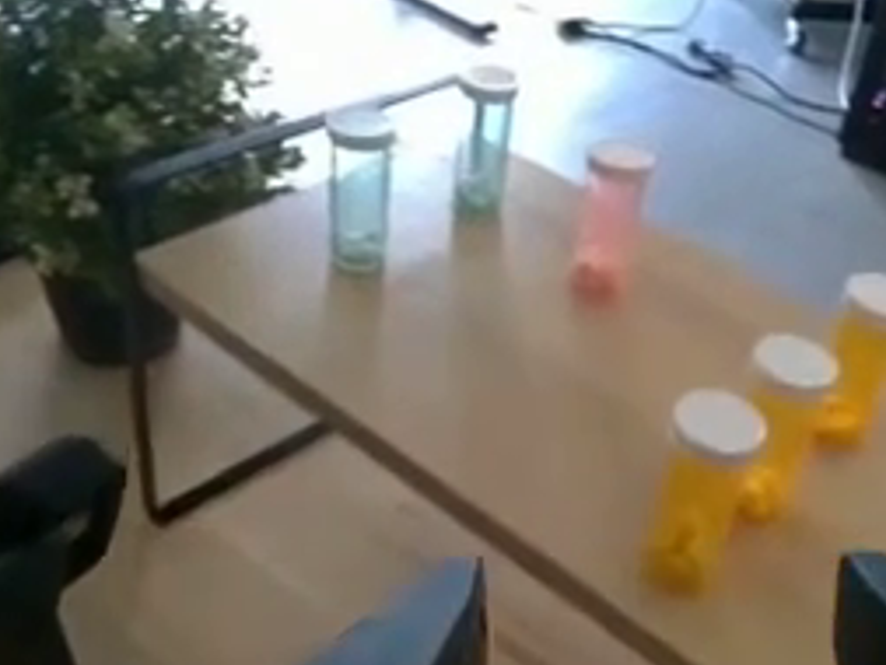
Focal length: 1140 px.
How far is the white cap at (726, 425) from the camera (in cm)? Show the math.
Physical size ≈ 2.6 cm
Endpoints: (674, 425), (765, 425)
Size in pixels = 765 - 674 = 91 px
Distance from the camera = focal length * physical size / size in pixels = 1140 * 2.6 / 91 = 32.6 cm
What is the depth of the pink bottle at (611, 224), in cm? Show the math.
Physical size ≈ 6.6 cm
Endpoints: (599, 300), (624, 145)
Size in pixels = sqrt((624 - 599)^2 + (300 - 145)^2) = 157 px
Distance from the camera = focal length * physical size / size in pixels = 1140 * 6.6 / 157 = 47.9 cm
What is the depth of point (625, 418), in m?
0.414
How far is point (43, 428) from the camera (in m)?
0.576
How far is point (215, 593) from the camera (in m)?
0.511
